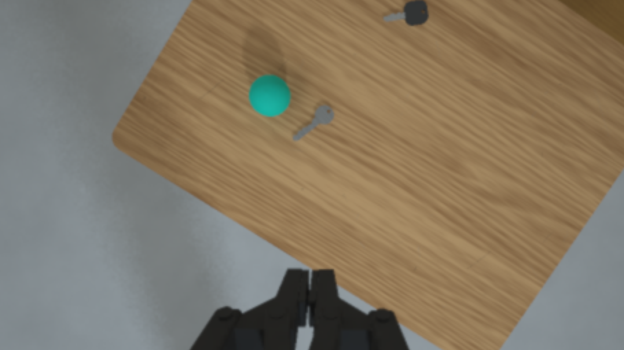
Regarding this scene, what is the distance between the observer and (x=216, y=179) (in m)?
0.417

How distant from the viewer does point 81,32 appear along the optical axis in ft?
1.357

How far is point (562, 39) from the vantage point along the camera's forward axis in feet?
1.266

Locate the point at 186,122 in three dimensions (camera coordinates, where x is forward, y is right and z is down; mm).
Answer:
(414, -126, -53)

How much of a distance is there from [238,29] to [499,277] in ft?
1.224

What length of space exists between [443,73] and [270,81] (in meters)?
0.175

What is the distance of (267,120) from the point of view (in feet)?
1.343

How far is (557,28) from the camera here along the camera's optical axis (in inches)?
15.17

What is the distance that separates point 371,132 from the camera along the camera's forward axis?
404 millimetres

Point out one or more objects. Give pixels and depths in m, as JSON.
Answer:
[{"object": "key", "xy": [318, 120], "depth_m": 0.403}, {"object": "ball", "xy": [270, 95], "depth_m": 0.368}]

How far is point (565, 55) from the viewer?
15.23 inches

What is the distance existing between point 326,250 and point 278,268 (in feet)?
0.177

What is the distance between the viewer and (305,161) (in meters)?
0.410

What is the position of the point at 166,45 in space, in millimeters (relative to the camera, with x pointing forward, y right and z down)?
(409, -144, -130)
